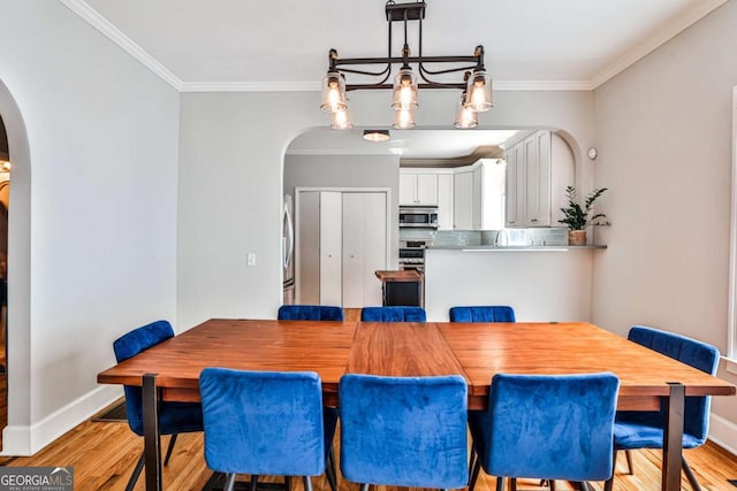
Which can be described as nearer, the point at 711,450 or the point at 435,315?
the point at 711,450

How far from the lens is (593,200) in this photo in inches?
135

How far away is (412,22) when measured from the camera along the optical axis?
252 centimetres

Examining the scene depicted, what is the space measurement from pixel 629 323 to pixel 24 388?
392 centimetres

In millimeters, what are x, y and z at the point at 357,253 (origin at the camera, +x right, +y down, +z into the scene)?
(-174, 128, 6414)

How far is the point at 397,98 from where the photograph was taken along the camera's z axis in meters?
1.85

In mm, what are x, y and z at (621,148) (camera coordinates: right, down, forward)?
(1941, -743, 3100)

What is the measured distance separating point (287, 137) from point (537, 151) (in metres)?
2.42

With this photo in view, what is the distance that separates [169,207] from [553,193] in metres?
3.39

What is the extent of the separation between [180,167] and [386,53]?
79.2 inches

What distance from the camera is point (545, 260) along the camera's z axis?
11.7ft

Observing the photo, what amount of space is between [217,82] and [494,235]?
3624mm

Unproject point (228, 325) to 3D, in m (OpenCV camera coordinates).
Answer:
(-0.78, 0.45, 2.24)

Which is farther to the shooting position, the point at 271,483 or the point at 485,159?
the point at 485,159

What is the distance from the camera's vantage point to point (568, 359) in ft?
5.42

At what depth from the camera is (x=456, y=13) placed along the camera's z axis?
95.2 inches

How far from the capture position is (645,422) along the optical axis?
1.73 metres

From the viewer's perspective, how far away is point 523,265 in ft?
11.8

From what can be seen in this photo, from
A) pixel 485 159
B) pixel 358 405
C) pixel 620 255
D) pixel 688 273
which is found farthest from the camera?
pixel 485 159

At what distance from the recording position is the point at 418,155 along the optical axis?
6.64 meters

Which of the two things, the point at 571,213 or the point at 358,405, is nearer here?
the point at 358,405

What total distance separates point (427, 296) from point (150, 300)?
89.5 inches

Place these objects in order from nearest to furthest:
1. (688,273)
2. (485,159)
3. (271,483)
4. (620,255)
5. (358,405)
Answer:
(358,405), (271,483), (688,273), (620,255), (485,159)
